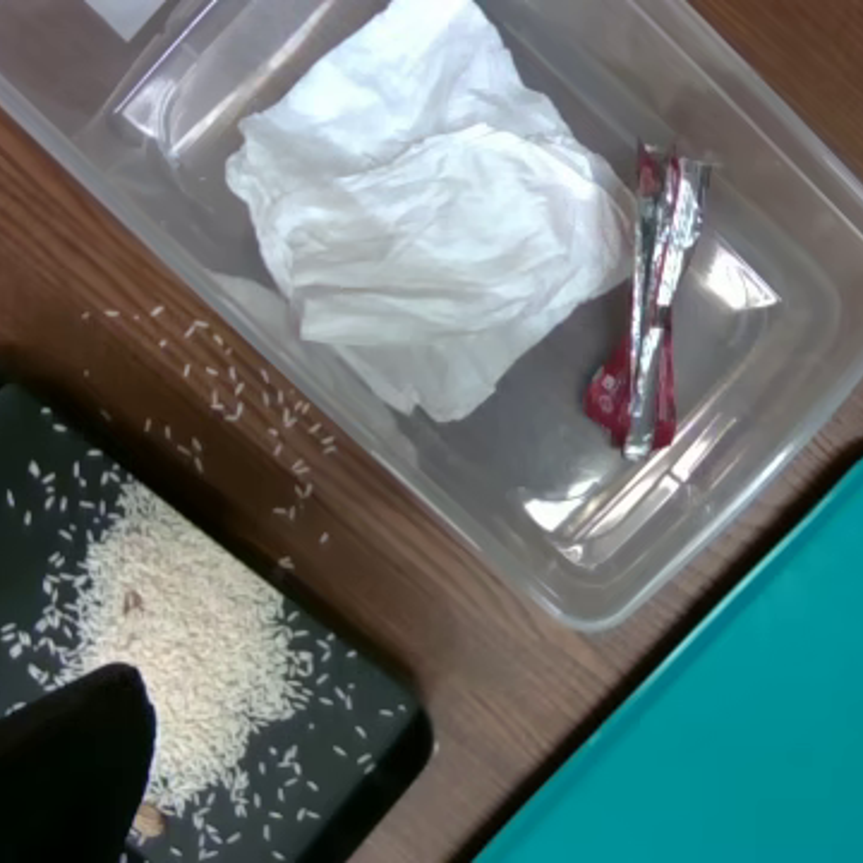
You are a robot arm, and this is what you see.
What's the move from fingertips to the white napkin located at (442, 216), per gripper axis?
1. right by 3.7 cm, up by 1.0 cm, forward by 26.4 cm 2. left by 3.7 cm, up by 1.0 cm, forward by 26.4 cm
2
